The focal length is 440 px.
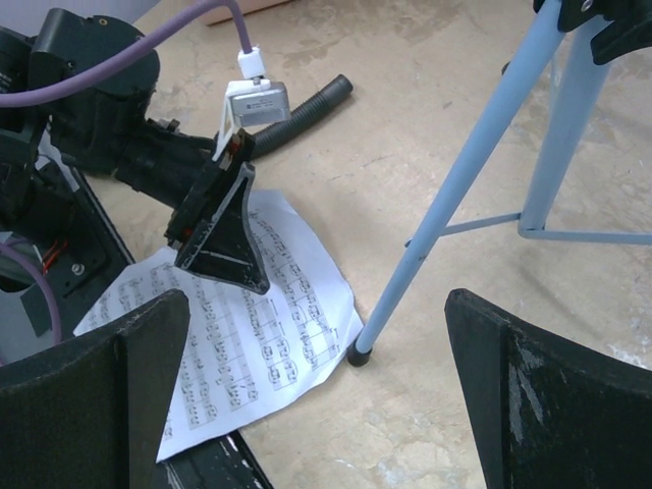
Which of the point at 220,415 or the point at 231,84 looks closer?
the point at 231,84

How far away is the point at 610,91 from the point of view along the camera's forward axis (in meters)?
0.43

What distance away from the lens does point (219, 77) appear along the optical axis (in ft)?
1.90

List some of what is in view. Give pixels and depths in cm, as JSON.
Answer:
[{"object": "tripod leg", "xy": [458, 192], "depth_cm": 22.8}, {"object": "black hose", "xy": [310, 107], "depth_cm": 48.9}]

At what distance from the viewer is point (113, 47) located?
27.3 cm

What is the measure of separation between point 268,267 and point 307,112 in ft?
0.58

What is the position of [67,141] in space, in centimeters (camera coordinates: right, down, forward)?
(-18.8, -7.5, 31.8)

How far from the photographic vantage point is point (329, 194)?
0.47 m

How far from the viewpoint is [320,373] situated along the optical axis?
39.5 cm

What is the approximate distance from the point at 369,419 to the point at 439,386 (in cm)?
6.6

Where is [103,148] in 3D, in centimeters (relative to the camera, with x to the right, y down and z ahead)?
(-16.3, -7.0, 32.1)

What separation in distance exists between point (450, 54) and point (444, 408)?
37.2 centimetres

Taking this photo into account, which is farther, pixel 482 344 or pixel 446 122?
pixel 446 122

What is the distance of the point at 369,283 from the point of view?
0.42 metres

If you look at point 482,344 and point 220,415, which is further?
point 220,415

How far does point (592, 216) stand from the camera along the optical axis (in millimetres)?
389

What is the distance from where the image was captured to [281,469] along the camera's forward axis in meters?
0.38

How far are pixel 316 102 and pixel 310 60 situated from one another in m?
0.09
